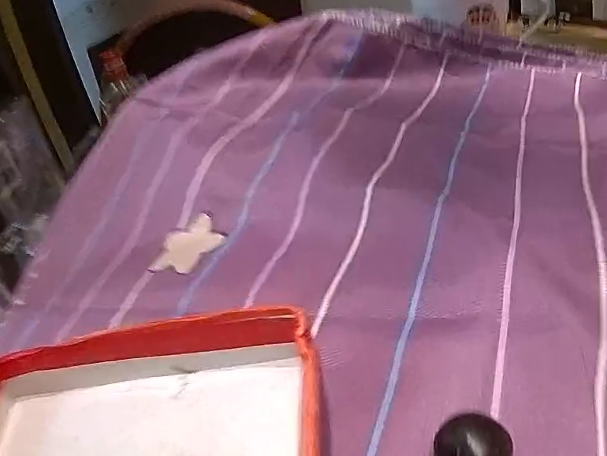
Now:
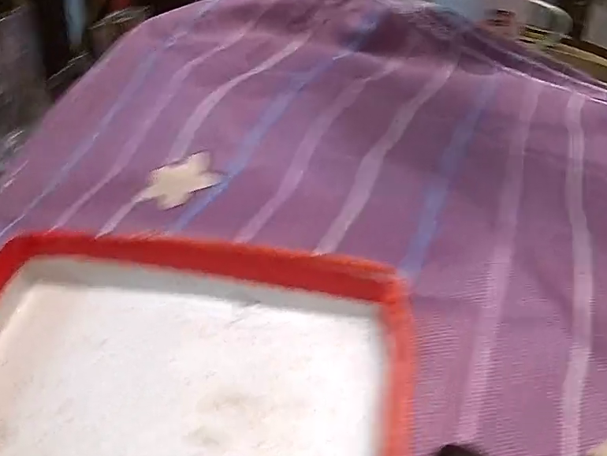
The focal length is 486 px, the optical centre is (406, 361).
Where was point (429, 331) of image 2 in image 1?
[440, 355]
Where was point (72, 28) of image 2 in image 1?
[92, 99]
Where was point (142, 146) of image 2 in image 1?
[151, 217]
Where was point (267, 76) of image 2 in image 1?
[260, 125]
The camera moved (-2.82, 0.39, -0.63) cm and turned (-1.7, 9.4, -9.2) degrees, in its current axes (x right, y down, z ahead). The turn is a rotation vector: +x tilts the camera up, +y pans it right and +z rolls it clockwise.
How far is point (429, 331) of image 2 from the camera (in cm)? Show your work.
Same point in image 1: (440, 355)
Lens distortion: small
Without the rotation = (440, 355) rotated by (1.7, -9.4, 9.2) degrees = (362, 340)
Disparity in x = 362 - 429 = -67 px
Pixels from centre = 362 - 406 = -44 px
Depth = (focal length · move right - pixels from centre · move ahead) / disparity = (486 · (-2.82) - (-44) · (-0.63)) / (-67) = (-1370.52 - 27.72) / (-67) = -1398.24 / (-67) = 20.9 cm
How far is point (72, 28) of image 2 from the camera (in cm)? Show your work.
Same point in image 1: (92, 99)
Lens distortion: too large to triangulate
Depth ≈ 103.0 cm
